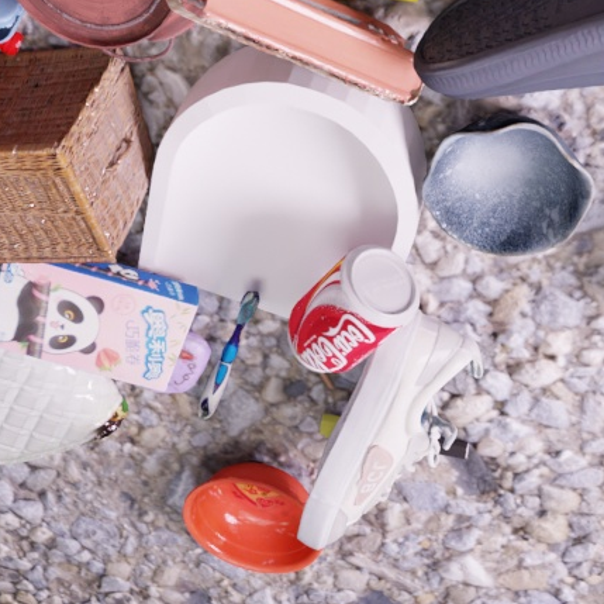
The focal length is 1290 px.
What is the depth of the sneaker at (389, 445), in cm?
101.9
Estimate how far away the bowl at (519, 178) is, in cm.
85.9
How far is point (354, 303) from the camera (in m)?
0.896
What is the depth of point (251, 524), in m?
1.143
